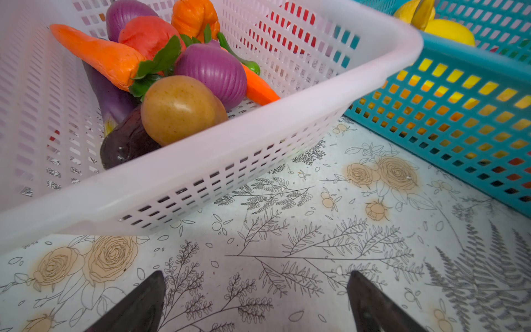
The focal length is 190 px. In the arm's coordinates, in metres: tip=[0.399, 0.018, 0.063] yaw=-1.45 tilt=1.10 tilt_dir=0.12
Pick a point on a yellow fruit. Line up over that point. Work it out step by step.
Yellow fruit: pixel (447, 29)
Going straight down, the gripper lands at: (256, 294)
Offset right in the image ≈ 0.250 m
Offset up in the image ≈ 0.266 m
Image right, in the arm's axes = (cos(yaw), sin(yaw)) = (cos(-1.45), sin(-1.45)) = (0.121, -0.993)
Image up, in the arm's axes = (-sin(yaw), cos(yaw)) = (0.993, 0.121)
Move = offset right · image right + offset up · image up = 0.250 · (0.121, -0.993) + 0.266 · (0.993, 0.121) = (0.294, -0.216) m
New position = tip + move = (0.399, 0.018) + (0.294, -0.216) = (0.693, -0.198) m
Distance to move = √(0.294² + (-0.216)²) = 0.365 m
Lined up to begin with (within 0.02 m)? 0.365 ≥ 0.02, so no
